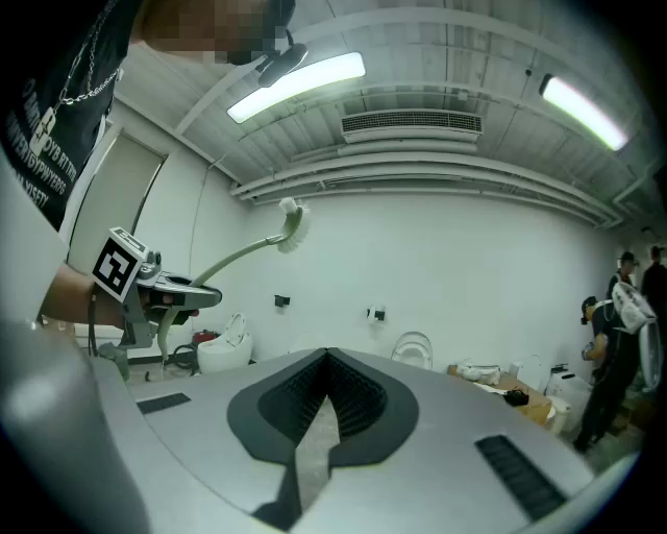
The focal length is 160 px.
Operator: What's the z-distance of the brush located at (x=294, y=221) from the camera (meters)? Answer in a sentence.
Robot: From the lens, the brush located at (x=294, y=221) is about 0.31 m away.
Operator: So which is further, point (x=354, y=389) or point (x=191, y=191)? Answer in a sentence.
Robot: Of point (x=354, y=389) and point (x=191, y=191), the one sitting further away is point (x=191, y=191).
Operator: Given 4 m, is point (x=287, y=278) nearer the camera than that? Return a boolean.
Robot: true
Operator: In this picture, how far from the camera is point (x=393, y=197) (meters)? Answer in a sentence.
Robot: As far as I can tell, point (x=393, y=197) is 1.71 m from the camera.
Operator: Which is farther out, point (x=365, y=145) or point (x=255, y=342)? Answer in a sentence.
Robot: Of point (x=365, y=145) and point (x=255, y=342), the one with the larger depth is point (x=255, y=342).
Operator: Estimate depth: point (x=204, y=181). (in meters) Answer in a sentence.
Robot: The camera is separated from point (x=204, y=181) by 1.68 m.
